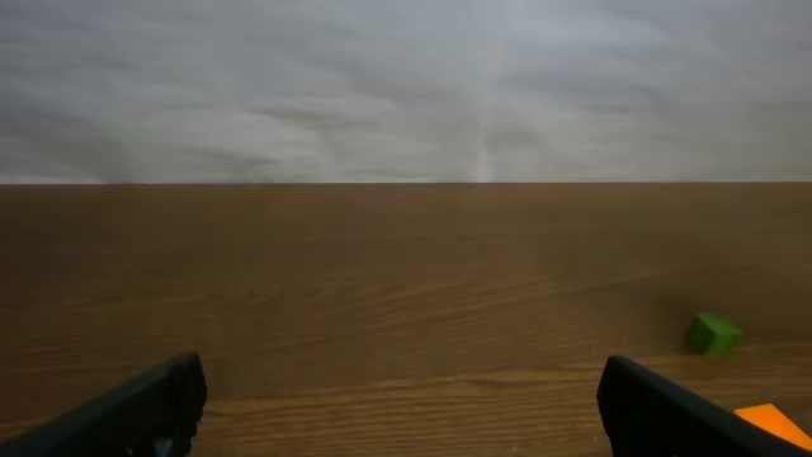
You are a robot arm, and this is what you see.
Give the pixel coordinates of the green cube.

714,333

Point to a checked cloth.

This photo doesn't show any checked cloth.

